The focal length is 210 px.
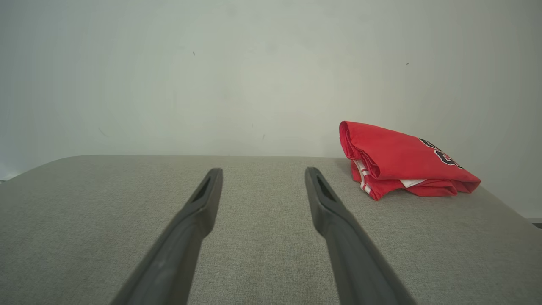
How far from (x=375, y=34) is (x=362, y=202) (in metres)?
0.419

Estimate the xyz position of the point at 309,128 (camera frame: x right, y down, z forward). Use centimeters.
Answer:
(11.1, -6.7, 59.7)

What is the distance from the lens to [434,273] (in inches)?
8.06

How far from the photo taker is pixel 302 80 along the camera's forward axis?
0.551 meters

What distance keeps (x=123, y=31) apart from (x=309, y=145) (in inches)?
24.06

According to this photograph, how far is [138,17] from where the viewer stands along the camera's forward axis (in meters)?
0.541

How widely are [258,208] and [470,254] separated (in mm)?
255

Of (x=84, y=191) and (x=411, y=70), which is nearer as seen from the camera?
(x=84, y=191)

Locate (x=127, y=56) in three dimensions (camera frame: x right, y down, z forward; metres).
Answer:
(-0.408, -0.273, 0.581)

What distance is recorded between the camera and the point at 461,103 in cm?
52.0

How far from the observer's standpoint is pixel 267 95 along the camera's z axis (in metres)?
0.575

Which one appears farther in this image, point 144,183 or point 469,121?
point 469,121

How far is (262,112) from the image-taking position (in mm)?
596

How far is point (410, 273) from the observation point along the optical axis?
0.206m

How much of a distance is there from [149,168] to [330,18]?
0.533 m

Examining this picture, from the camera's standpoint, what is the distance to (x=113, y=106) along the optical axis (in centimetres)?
64.4

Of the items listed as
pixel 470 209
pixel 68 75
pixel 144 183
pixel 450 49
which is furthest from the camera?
pixel 68 75

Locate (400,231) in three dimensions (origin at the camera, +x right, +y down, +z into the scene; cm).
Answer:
(16.1, 9.8, 25.4)

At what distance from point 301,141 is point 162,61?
1.489 ft

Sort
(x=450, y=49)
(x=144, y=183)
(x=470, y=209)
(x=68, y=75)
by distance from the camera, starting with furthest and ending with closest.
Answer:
(x=68, y=75)
(x=450, y=49)
(x=144, y=183)
(x=470, y=209)

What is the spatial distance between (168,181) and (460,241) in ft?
1.421

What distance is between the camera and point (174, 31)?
0.544 meters

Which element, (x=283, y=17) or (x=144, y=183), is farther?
(x=283, y=17)
